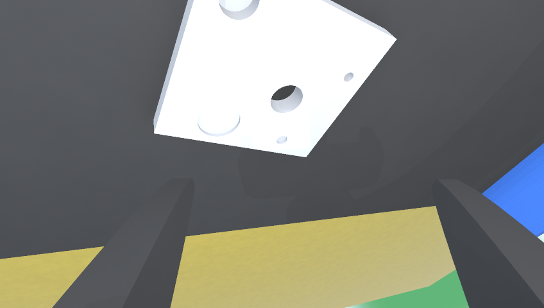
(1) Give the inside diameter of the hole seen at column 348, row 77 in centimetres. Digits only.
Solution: 0.8
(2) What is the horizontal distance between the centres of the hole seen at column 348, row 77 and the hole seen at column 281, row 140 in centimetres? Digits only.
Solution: 8.1
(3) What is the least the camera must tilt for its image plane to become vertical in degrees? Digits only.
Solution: 40
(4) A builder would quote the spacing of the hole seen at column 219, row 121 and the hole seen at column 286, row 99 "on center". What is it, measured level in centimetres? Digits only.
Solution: 5.7
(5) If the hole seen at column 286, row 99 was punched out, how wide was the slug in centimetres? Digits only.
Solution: 2.8
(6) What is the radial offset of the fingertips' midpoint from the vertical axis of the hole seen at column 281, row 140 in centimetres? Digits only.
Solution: 10.7
